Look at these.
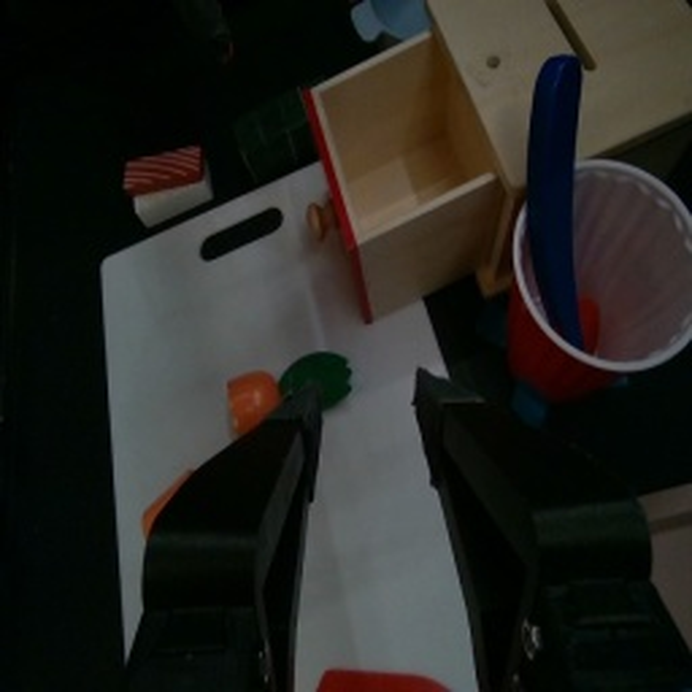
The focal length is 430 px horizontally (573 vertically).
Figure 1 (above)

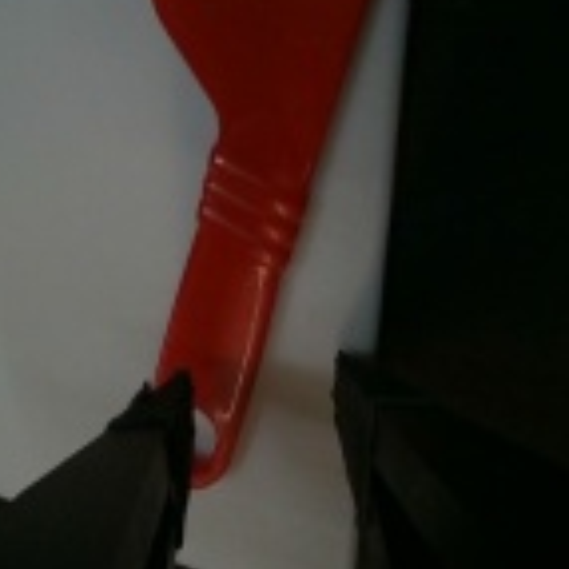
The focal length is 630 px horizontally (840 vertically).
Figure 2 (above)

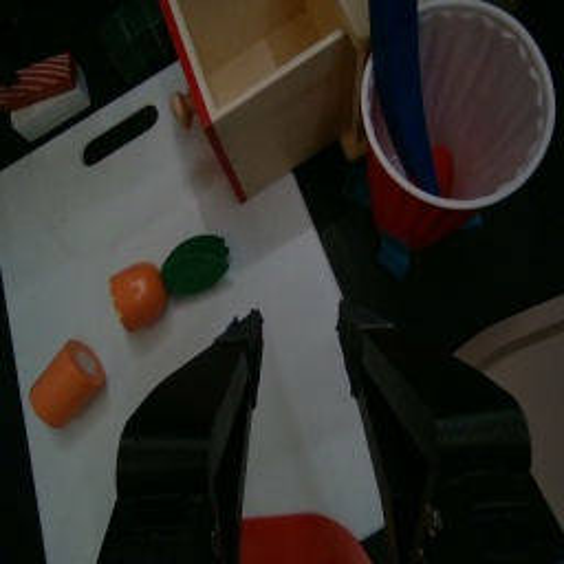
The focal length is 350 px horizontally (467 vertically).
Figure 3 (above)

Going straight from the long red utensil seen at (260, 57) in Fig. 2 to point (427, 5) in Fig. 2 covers 0.03 meters.
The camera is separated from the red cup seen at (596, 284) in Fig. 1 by 0.28 meters.
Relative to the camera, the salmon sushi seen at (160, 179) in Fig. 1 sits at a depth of 0.38 meters.
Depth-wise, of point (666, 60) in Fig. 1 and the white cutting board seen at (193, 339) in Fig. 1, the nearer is point (666, 60) in Fig. 1.
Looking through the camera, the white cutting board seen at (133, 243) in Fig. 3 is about 0.30 meters away.
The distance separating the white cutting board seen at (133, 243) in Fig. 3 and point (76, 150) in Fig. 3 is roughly 0.10 meters.
